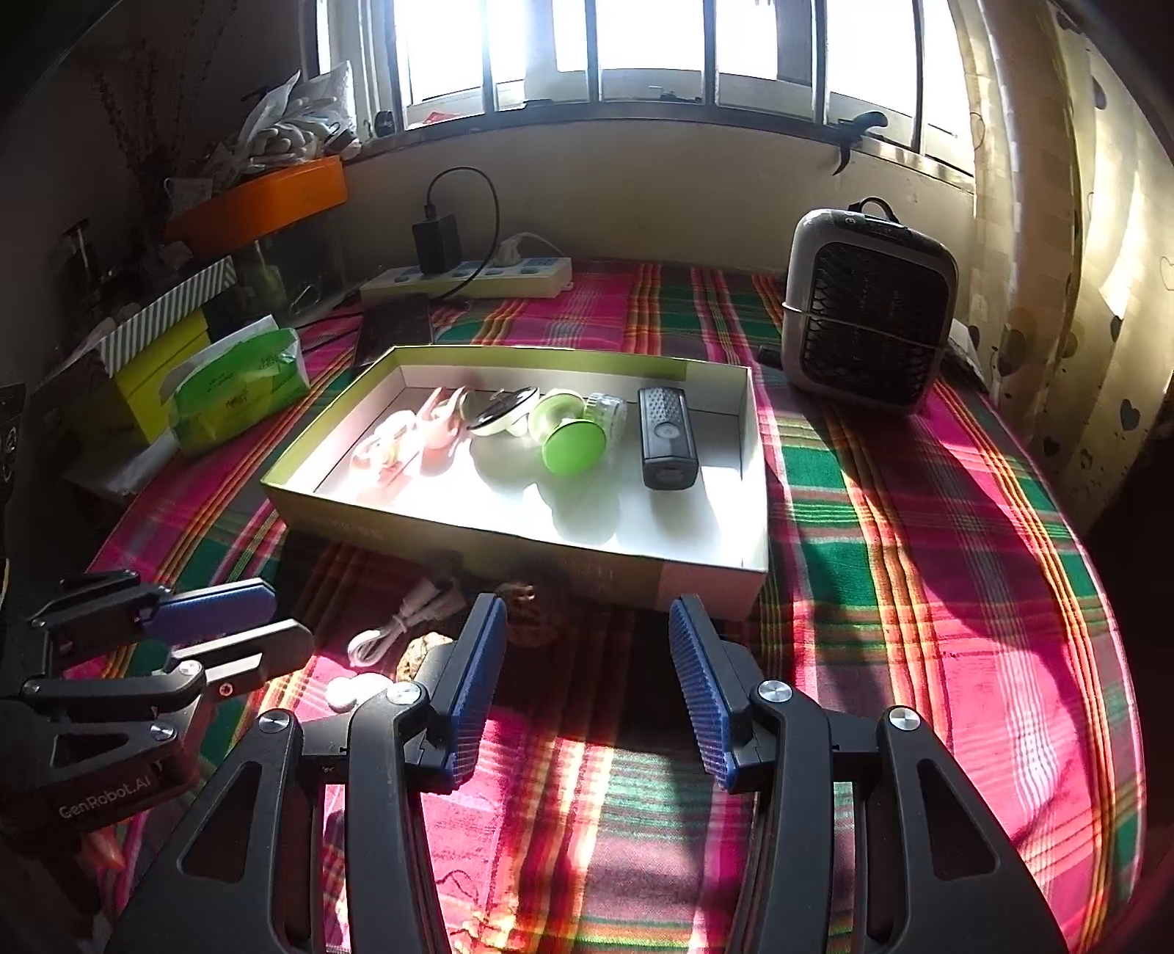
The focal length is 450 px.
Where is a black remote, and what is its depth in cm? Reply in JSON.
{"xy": [666, 432], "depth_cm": 22.2}
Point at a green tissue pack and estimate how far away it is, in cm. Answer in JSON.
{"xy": [242, 379], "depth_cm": 28.3}
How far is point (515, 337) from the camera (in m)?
0.361
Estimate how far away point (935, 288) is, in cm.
19.3
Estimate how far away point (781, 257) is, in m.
0.476
